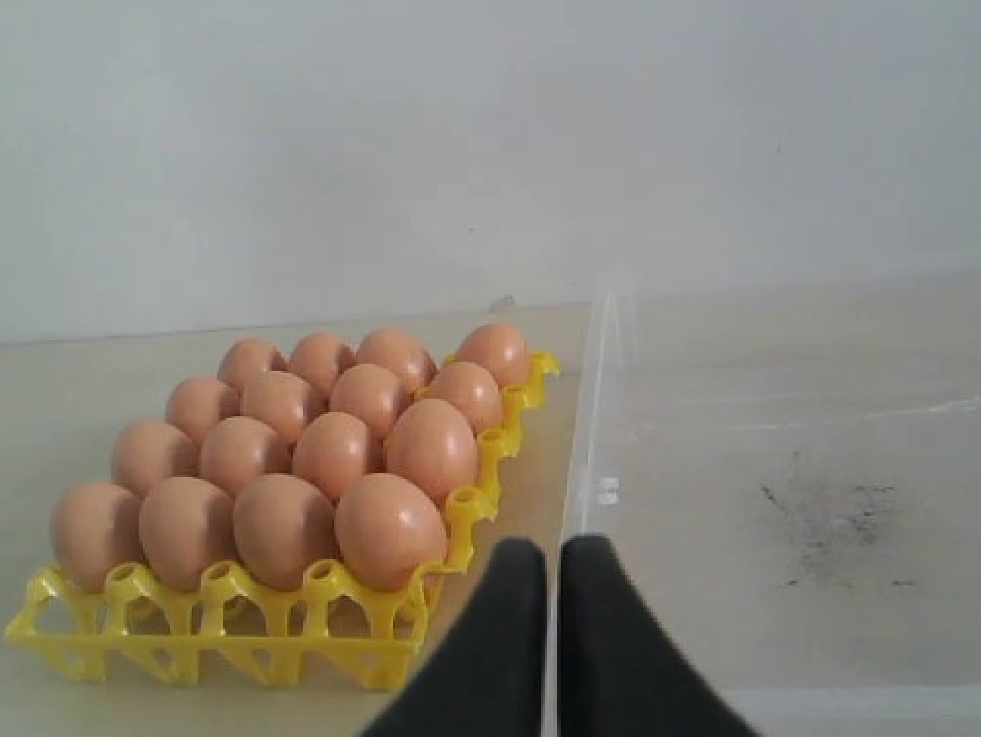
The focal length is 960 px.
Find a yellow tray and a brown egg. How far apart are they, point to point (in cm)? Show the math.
Yellow tray: at (370, 632), depth ≈ 41.7 cm
Brown egg: at (391, 528), depth ≈ 39.9 cm
Offset across the image ≈ 5.0 cm
Depth offset = 41.7 - 39.9 = 1.8 cm
Total distance = sqrt(offset across the image^2 + depth offset^2) = sqrt(5.0^2 + 1.8^2) = 5.3 cm
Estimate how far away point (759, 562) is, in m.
0.428
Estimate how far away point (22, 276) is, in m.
0.803
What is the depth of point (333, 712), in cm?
39.3
